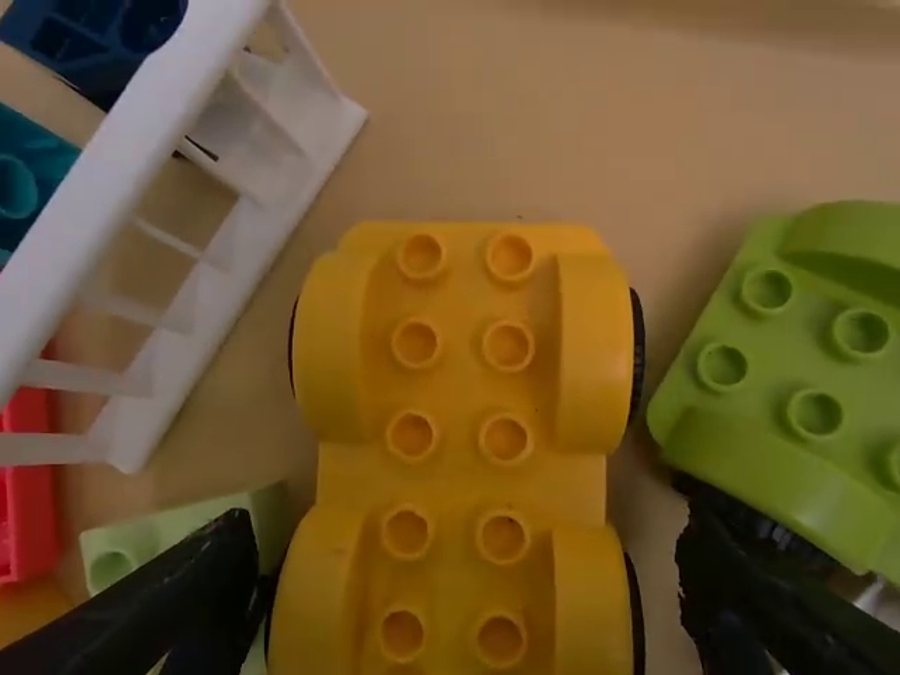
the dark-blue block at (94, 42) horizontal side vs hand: left
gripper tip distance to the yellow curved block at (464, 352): 3.3 centimetres
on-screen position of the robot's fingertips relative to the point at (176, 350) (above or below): below
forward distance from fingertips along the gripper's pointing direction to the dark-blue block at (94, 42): 4.5 centimetres
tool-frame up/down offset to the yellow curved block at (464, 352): 2.9 centimetres up
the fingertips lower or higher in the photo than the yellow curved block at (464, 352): lower
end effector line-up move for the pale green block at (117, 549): 6.4 centimetres left; 0.6 centimetres down
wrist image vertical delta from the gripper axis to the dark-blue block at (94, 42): 7.8 centimetres up
